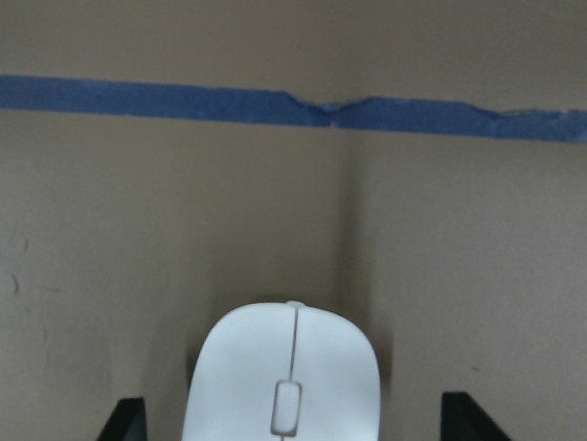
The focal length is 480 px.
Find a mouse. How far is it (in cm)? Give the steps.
Location: (284, 400)
Edge pixels: (189, 391), (379, 391)
Span in the image = 379 − 189 = 190 px
Actual span ≈ 5.5 cm
Depth = focal length × actual span / span in the image = 480 × 5.5 / 190 = 13.9 cm
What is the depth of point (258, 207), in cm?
15.0
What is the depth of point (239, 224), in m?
0.151
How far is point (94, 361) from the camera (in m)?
0.158
